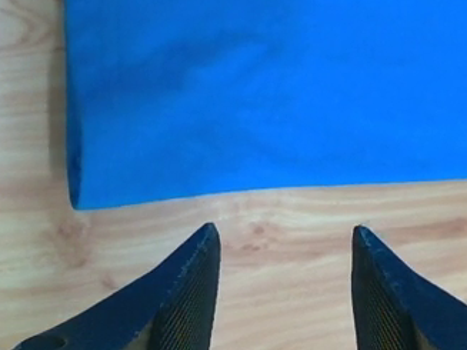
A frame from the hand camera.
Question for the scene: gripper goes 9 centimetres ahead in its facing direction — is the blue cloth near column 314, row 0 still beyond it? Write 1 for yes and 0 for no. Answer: 1
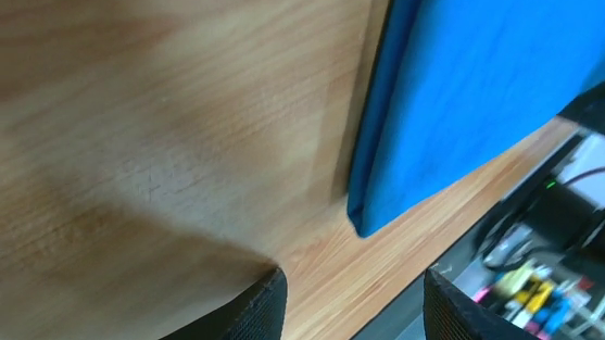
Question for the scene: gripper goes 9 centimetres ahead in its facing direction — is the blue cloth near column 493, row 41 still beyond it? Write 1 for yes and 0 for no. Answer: 0
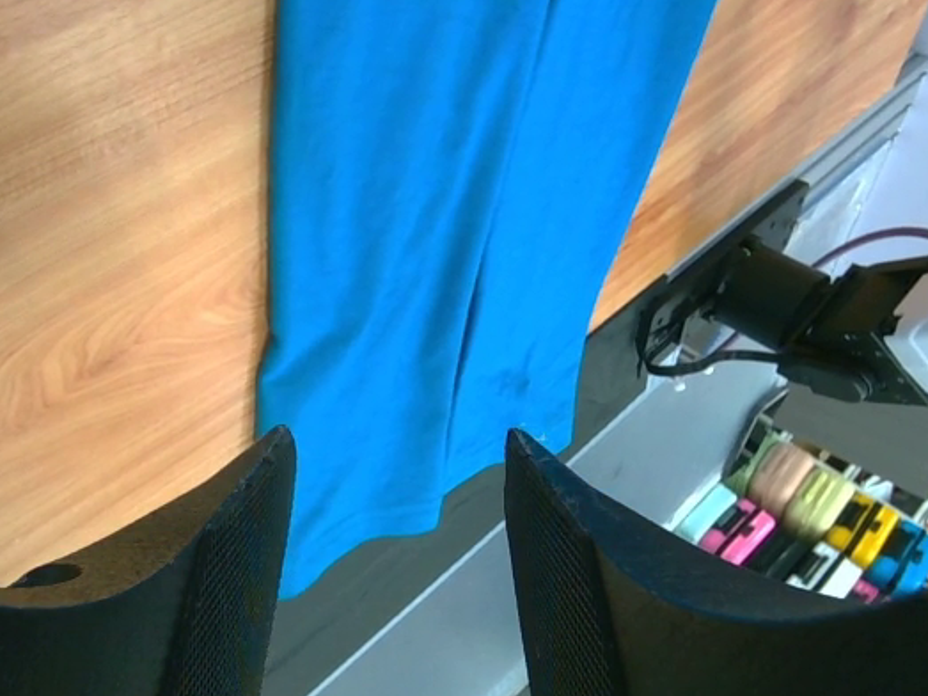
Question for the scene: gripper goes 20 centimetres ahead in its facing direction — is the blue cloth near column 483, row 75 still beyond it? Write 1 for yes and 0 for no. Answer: 0
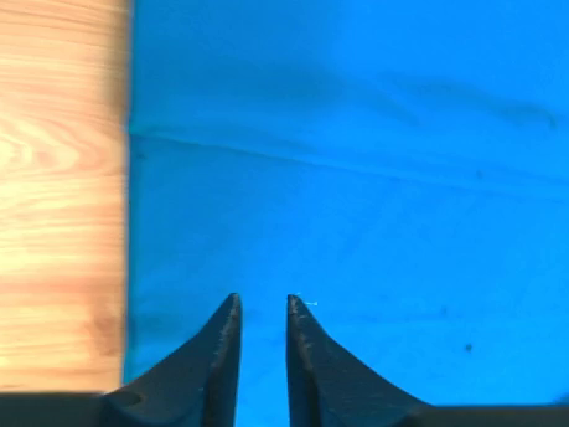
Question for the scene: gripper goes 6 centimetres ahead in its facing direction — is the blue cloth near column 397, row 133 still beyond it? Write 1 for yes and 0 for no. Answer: 1
